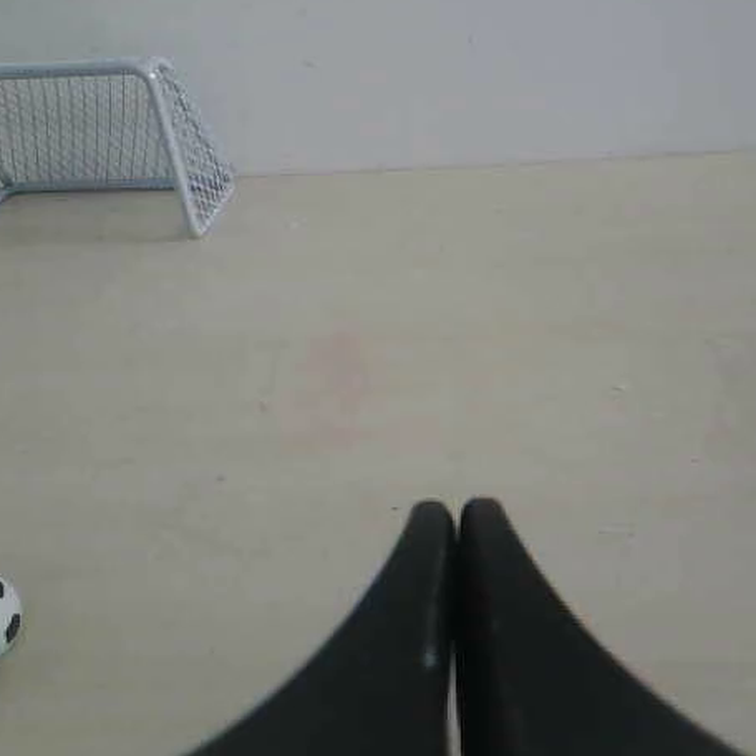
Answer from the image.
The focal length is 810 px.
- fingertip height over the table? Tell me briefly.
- The drop is 18 cm.
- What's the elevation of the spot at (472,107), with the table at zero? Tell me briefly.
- Its height is 6 cm.
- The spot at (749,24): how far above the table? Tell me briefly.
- It's 11 cm up.
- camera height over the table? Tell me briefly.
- It's 27 cm up.
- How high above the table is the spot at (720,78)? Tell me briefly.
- It's 7 cm up.
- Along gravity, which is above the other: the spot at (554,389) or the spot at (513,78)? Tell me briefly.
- It's the spot at (513,78).
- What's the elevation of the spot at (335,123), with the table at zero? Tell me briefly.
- It's 5 cm up.
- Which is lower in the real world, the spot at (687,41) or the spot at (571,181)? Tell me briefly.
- The spot at (571,181) is lower.
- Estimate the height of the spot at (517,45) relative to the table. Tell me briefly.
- Its height is 10 cm.
